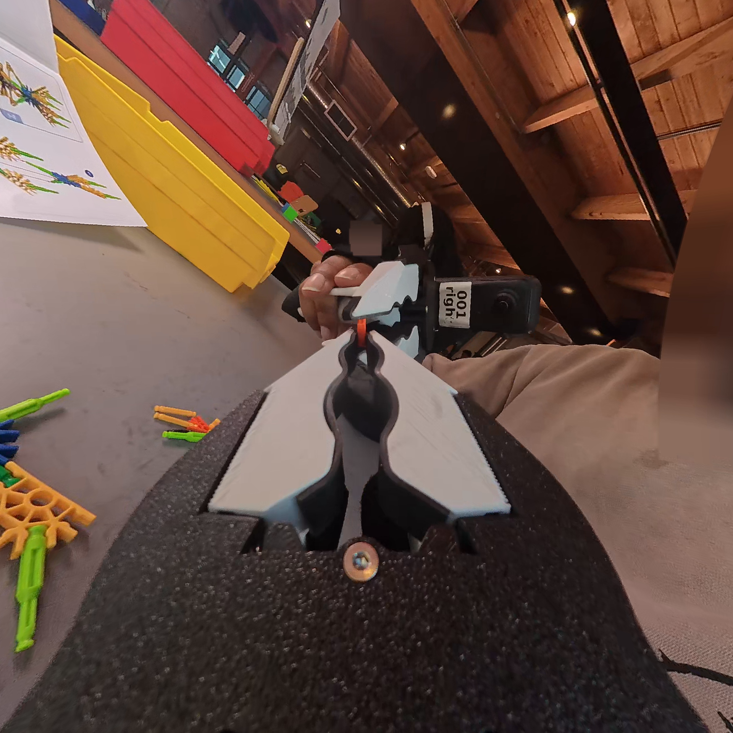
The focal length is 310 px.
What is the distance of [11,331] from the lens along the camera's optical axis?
165 millimetres

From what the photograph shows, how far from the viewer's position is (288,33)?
175.20 inches

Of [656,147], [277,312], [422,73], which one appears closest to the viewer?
[277,312]

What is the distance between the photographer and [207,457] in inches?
2.95

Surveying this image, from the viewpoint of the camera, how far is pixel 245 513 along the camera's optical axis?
0.208 ft

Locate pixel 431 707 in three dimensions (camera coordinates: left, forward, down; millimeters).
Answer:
(-8, 38, 42)

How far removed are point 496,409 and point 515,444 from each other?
349 mm

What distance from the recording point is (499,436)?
0.268ft

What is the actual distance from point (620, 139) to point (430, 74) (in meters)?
1.979

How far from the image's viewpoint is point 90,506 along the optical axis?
134 mm

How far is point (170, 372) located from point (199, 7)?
6.362 meters

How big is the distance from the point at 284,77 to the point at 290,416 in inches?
44.52

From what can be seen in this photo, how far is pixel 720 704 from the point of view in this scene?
15.3cm

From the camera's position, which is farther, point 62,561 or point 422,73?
point 422,73

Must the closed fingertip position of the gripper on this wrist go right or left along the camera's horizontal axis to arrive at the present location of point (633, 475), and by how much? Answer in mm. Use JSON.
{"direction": "right", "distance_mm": 214}

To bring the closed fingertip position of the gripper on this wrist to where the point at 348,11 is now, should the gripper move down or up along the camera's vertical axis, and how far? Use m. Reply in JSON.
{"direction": "up", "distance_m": 3.776}

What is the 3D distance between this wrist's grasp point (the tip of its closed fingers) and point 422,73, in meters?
4.425

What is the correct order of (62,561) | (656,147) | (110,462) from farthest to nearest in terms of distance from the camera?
1. (656,147)
2. (110,462)
3. (62,561)

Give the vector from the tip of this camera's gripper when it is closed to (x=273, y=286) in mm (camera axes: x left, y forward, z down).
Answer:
(190, 477, -149)

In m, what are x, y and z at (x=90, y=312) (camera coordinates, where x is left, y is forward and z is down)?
(0.194, 0.216, -0.038)

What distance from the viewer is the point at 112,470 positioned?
0.150m

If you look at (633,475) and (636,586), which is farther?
(633,475)

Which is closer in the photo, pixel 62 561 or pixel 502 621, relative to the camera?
pixel 502 621

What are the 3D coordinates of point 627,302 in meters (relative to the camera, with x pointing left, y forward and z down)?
(-3.922, 4.615, -0.954)

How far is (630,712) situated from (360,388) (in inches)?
15.59

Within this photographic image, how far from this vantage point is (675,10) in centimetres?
203.8

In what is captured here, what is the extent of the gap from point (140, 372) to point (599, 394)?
1.346ft
